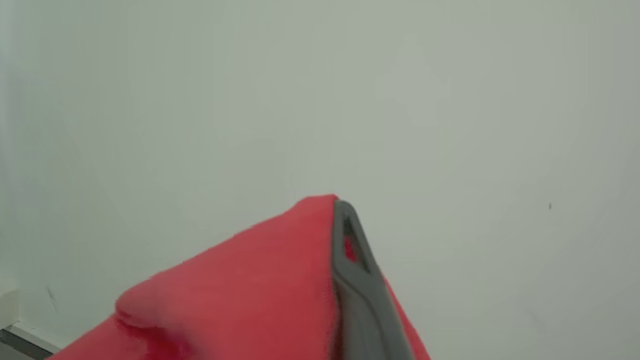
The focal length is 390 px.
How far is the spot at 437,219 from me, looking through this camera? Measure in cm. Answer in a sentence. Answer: Judging by eye, the spot at 437,219 is 56.1cm from the camera.
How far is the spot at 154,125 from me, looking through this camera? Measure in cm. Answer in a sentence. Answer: Judging by eye, the spot at 154,125 is 69.5cm from the camera.
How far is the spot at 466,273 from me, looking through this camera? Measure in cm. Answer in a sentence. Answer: Judging by eye, the spot at 466,273 is 55.8cm from the camera.
